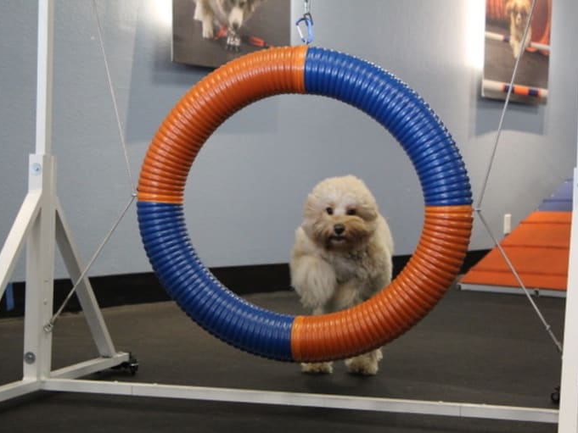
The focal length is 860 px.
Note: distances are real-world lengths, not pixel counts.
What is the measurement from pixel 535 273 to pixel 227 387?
326 cm

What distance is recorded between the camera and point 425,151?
87.6 inches

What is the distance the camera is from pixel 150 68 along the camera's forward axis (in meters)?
4.43

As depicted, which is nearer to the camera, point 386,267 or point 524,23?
point 386,267

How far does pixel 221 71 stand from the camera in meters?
2.39

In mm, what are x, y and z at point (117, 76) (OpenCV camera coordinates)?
(-852, -696, 4284)

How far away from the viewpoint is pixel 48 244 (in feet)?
8.50

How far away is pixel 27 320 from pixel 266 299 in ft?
8.12

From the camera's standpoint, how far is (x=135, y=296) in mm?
4457

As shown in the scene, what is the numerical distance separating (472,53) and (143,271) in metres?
3.24

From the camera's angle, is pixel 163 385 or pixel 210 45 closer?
pixel 163 385

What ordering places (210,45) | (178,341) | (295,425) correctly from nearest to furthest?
(295,425) → (178,341) → (210,45)

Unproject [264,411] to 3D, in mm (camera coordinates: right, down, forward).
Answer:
(-67, 534, 2363)

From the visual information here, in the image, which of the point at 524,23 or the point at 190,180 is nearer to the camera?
the point at 190,180

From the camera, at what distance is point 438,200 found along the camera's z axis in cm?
221

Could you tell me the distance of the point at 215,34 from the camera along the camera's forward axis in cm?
458

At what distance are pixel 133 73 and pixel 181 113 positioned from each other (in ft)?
6.80

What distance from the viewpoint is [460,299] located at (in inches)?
201

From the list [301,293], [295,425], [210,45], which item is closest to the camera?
[295,425]

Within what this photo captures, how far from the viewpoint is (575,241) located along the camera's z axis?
2.15 meters

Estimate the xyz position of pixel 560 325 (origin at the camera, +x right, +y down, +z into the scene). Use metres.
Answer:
(1.30, 0.52, 4.15)

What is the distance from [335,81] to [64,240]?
100 centimetres

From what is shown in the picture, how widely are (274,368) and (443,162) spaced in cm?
111
